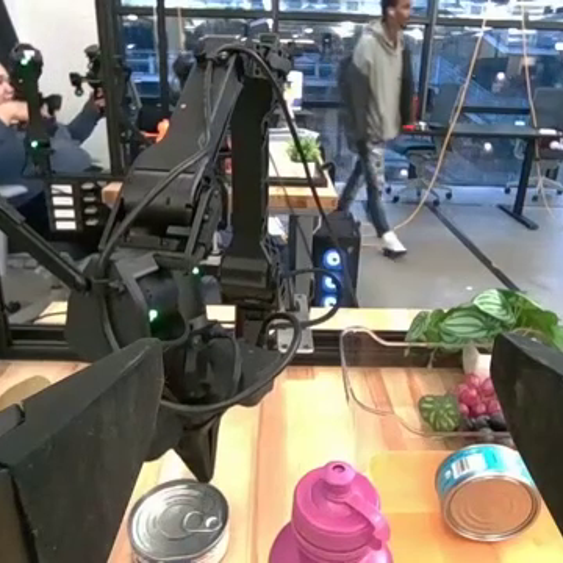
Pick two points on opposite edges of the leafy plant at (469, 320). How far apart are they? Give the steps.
Physical size ≈ 18.5 cm
Endpoints: (413, 320), (559, 322)
Size in pixels = sqrt((559 - 413)^2 + (322 - 320)^2) = 146 px
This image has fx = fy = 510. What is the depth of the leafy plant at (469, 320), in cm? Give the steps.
Depth = focal length * physical size / size in pixels = 510 * 18.5 / 146 = 64.6 cm
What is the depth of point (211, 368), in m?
0.411
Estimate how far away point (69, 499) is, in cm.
7.0
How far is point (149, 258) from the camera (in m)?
0.370
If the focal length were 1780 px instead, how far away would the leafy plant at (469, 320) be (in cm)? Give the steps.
Depth = focal length * physical size / size in pixels = 1780 * 18.5 / 146 = 225.5 cm
